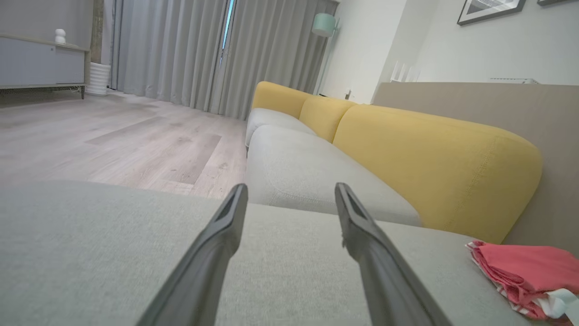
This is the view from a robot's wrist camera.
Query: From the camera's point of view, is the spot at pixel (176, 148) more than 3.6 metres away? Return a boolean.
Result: false
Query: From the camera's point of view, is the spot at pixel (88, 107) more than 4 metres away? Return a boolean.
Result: false
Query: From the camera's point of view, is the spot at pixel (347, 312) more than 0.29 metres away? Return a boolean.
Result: false
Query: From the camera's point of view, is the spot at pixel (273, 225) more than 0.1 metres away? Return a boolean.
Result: true
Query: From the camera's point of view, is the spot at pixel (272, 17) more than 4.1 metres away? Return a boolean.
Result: false
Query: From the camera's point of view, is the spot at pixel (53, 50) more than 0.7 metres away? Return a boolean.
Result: true
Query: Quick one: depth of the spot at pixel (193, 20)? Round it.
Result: roughly 3.0 metres
